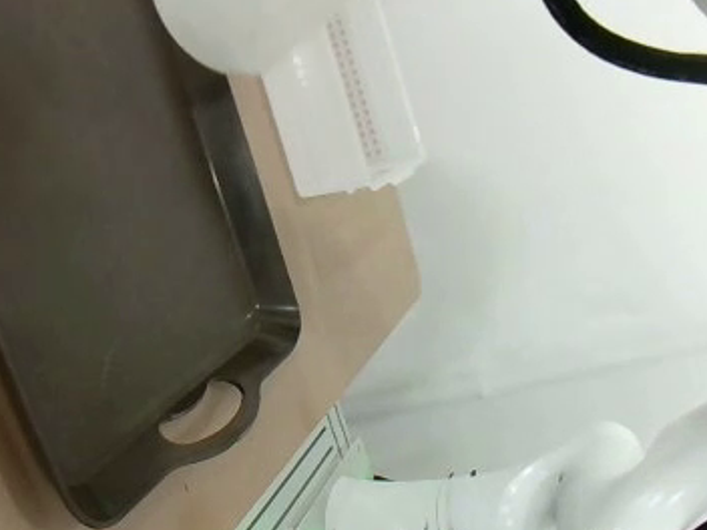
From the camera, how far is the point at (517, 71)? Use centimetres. 119 cm
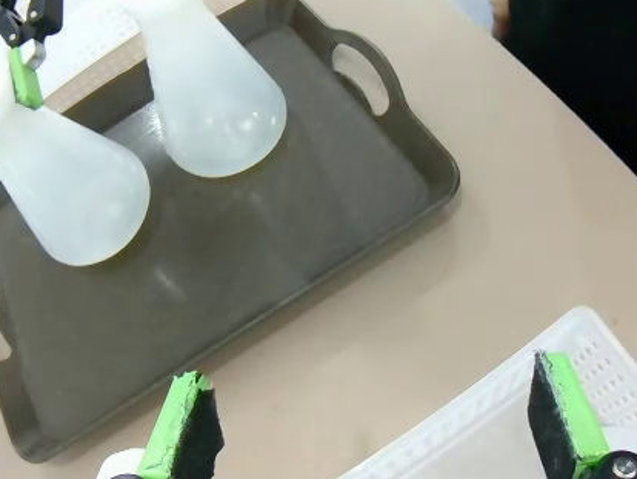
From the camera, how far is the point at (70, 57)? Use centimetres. 52 cm
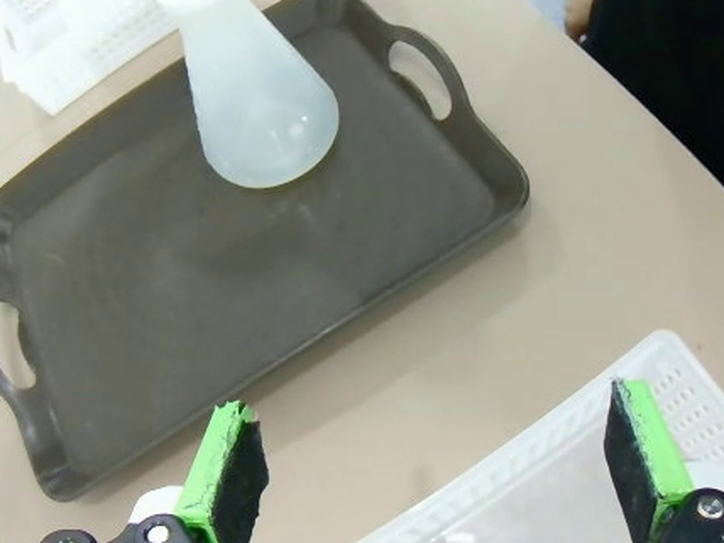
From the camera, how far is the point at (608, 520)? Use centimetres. 31 cm
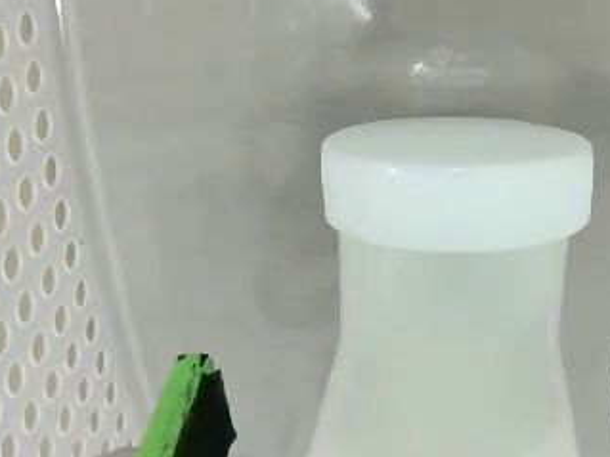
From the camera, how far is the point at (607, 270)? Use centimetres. 17 cm
